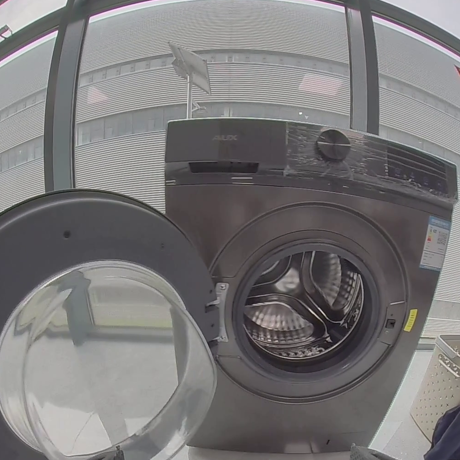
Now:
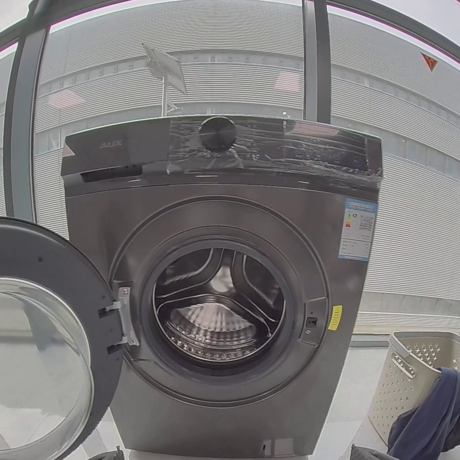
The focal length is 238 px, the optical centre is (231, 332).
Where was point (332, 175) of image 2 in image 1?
[422, 195]
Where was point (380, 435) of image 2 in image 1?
[423, 431]
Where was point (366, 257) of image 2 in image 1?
[439, 267]
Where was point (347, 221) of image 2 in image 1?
[429, 235]
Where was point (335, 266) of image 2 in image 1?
[415, 274]
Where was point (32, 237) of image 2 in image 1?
[155, 221]
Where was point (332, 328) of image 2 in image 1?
[407, 329]
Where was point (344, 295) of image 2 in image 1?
[420, 300]
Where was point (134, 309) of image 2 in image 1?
[227, 306]
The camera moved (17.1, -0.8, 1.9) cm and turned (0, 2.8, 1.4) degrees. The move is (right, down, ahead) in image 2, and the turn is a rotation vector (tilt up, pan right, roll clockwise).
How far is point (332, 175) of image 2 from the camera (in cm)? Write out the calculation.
In image 1: (422, 195)
Lens distortion: too large to triangulate
Depth by eye ≈ 33.8 cm
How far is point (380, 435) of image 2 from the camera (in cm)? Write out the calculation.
In image 1: (423, 431)
Lens distortion: too large to triangulate
Depth by eye ≈ 73.6 cm
